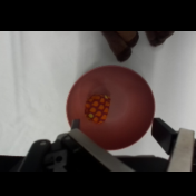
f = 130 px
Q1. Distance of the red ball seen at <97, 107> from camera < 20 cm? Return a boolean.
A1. false

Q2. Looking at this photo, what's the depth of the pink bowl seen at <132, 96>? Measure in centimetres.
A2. 30.8 cm from the camera.

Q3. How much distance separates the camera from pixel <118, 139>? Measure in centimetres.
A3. Pixel <118, 139> sits about 30.7 cm away.

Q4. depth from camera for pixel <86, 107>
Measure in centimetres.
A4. Approximately 30.4 cm.

